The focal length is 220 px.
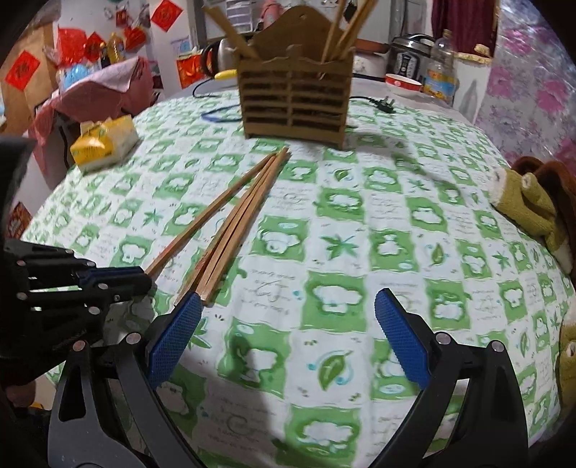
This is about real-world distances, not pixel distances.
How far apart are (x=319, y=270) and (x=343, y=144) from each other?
0.192 metres

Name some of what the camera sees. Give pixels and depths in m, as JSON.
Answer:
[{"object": "holder", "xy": [295, 97], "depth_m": 0.237}]

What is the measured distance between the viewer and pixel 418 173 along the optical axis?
9.26 inches

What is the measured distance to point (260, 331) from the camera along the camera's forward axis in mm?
130

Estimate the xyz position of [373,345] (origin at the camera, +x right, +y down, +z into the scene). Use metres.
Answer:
(0.054, 0.073, 0.120)

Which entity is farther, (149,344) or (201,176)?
(201,176)

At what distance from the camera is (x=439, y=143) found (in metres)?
0.294

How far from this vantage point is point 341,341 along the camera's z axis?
0.124 meters

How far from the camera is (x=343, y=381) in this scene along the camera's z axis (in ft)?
0.348

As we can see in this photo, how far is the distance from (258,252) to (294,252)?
2.8 centimetres

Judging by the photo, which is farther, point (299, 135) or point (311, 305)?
point (299, 135)

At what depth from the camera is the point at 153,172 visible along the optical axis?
0.251m

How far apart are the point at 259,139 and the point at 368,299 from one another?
248 millimetres

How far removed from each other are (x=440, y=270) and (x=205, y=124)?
0.394 meters

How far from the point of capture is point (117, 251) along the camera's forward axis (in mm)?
170

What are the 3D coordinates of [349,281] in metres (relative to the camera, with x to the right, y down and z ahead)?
(0.043, 0.037, 0.151)

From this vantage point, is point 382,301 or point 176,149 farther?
point 176,149

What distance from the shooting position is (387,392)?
0.319 feet
